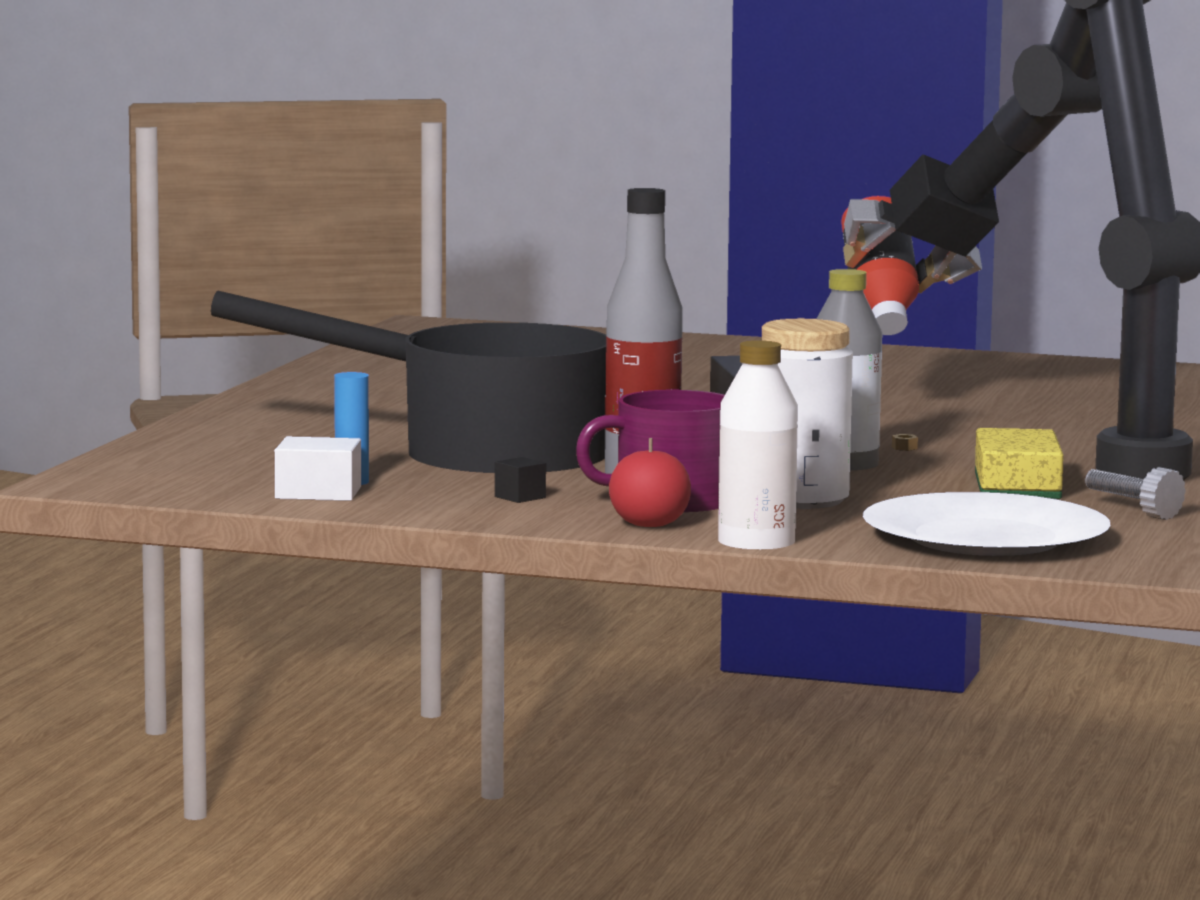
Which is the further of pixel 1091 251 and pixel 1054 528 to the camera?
pixel 1091 251

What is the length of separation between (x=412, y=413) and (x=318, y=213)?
1.77 m

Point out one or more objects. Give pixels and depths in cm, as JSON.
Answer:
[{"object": "cylinder", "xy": [353, 413], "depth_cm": 263.9}, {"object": "plate", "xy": [986, 522], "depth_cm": 252.9}]

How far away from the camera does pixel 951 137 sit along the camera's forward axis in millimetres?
4640

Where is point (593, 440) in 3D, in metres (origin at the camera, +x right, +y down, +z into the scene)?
(-0.005, -0.008, 2.735)

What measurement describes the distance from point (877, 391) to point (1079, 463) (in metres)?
0.18

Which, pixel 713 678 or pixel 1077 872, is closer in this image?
pixel 1077 872

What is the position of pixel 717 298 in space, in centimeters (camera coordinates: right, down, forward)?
(18.8, -24.2, 538.4)

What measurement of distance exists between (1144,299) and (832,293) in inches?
9.82

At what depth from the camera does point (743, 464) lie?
2442mm

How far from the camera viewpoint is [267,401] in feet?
9.81

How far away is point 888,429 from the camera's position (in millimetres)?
2897

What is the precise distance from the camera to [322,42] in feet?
18.66

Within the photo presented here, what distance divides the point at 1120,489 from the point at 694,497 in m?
0.33

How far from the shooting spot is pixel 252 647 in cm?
499.7

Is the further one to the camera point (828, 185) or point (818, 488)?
point (828, 185)

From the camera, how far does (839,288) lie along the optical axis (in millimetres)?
2713

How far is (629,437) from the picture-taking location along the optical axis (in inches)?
101.47
